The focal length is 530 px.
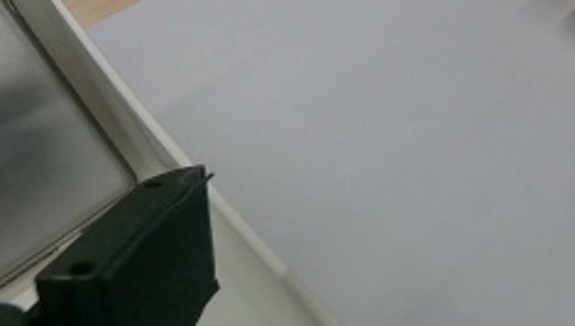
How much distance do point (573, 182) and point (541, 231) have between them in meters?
0.03

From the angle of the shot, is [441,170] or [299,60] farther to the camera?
[299,60]

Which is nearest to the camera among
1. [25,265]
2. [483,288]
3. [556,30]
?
[483,288]

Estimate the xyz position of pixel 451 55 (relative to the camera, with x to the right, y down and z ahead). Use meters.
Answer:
(0.094, -0.062, 0.294)

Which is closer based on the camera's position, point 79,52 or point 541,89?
point 79,52

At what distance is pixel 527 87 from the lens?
266 millimetres

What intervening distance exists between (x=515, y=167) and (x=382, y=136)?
6.6 centimetres

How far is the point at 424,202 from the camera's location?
0.764 feet

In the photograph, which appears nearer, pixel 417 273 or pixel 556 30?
pixel 417 273

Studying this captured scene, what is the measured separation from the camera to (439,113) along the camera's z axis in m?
0.27

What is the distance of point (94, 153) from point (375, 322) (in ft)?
0.48

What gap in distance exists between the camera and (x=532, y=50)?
28.3 cm

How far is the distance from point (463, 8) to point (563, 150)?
0.13 meters

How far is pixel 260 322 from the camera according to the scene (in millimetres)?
211

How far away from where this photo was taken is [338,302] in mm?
211

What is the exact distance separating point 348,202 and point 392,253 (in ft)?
0.11

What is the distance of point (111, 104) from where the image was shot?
25.2 centimetres

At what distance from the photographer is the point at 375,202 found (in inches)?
9.39

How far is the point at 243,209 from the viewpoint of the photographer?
0.25m

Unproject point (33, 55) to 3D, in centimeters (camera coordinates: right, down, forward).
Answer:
(-10.5, -4.5, 24.0)

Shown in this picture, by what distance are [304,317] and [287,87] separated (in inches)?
7.66

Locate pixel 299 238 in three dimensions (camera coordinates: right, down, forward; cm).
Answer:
(0.6, 3.3, 23.4)

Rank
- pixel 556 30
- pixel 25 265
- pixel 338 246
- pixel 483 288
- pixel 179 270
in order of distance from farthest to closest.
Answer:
pixel 556 30 → pixel 25 265 → pixel 338 246 → pixel 483 288 → pixel 179 270
